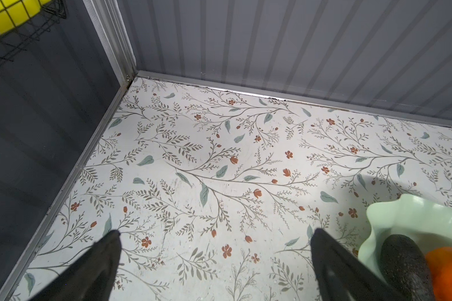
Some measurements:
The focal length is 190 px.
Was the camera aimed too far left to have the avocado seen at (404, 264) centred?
yes
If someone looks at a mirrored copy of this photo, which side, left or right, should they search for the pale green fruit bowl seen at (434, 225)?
left
